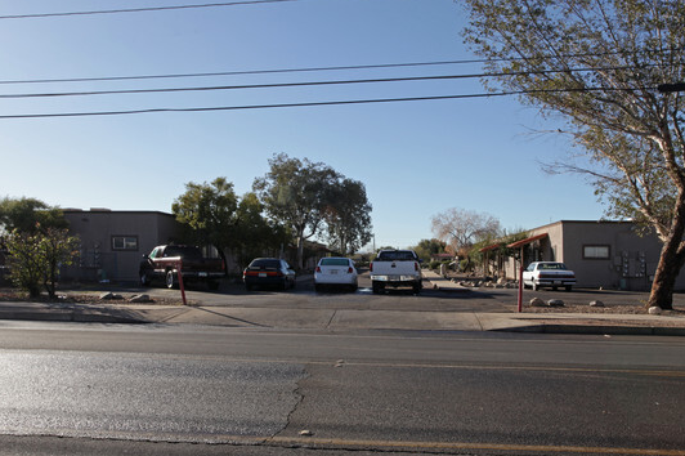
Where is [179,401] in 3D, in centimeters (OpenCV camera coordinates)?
(-173, 184, 602)

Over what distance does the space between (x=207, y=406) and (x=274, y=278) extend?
61.3 ft

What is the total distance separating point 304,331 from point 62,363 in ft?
18.5

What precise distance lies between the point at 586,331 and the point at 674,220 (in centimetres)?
624

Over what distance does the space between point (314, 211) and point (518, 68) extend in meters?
39.8

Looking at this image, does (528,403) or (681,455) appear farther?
(528,403)

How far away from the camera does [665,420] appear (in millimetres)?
5351

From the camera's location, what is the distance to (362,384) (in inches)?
266

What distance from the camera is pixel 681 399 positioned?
6057 mm

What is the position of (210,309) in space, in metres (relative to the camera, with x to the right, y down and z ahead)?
(-3.77, 2.34, 16.17)

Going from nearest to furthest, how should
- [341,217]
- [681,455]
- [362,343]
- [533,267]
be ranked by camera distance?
[681,455] → [362,343] → [533,267] → [341,217]

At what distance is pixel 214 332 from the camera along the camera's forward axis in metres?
11.9

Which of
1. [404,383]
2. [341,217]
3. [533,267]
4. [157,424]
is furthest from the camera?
[341,217]

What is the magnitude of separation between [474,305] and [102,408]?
46.2 feet

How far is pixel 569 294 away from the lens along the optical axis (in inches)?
995

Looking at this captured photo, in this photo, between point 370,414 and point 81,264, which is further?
point 81,264

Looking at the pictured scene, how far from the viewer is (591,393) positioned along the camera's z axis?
20.8 feet

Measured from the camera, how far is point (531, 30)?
15935 mm

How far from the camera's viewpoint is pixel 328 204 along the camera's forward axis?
2142 inches

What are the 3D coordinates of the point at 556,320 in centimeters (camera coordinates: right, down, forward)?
(552, 237, 1414)

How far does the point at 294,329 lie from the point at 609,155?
11362mm

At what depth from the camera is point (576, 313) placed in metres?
16.0
